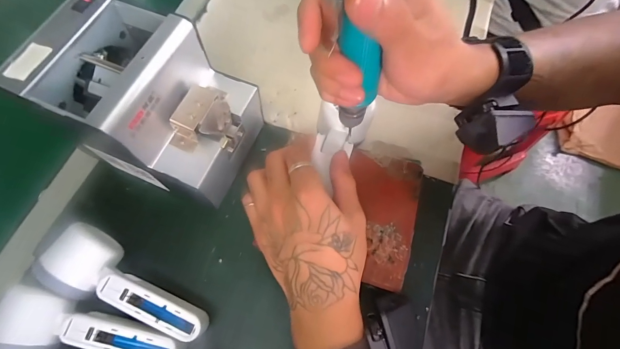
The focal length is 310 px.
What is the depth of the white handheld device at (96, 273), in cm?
29.3
